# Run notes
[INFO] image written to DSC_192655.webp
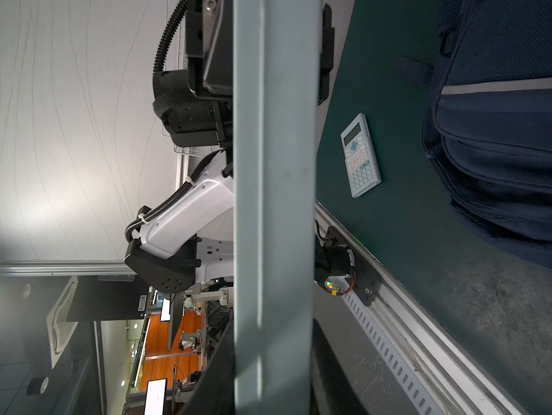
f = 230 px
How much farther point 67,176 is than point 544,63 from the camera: 395mm.
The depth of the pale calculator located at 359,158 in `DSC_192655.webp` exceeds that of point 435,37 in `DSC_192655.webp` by 130mm.
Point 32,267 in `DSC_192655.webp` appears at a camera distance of 685mm.
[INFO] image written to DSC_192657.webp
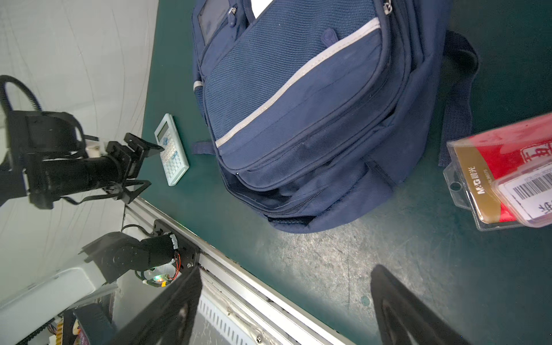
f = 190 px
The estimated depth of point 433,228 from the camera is 210mm.
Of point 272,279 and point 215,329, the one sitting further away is point 215,329.
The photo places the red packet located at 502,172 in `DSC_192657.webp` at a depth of 180mm.
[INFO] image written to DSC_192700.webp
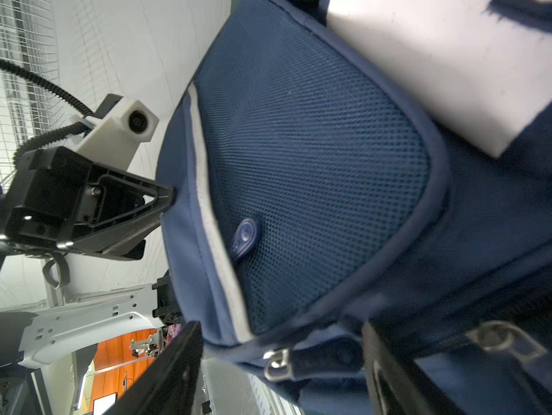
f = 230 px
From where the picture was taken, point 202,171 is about 153mm away.
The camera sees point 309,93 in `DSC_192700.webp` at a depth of 111mm.
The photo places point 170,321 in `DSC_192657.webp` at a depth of 77mm.
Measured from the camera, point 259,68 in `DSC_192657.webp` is 236mm away.
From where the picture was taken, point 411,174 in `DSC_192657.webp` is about 223mm away.
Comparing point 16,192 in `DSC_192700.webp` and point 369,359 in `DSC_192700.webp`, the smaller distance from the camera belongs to point 369,359 in `DSC_192700.webp`.
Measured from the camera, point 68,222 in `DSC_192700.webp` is 177mm away.
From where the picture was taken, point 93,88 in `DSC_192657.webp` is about 527mm away.
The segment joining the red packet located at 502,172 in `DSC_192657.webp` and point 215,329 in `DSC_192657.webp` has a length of 495mm.
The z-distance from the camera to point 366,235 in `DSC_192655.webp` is 504mm.
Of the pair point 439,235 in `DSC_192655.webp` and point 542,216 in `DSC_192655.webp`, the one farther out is point 439,235 in `DSC_192655.webp`.
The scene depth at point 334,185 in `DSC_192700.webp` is 91mm.
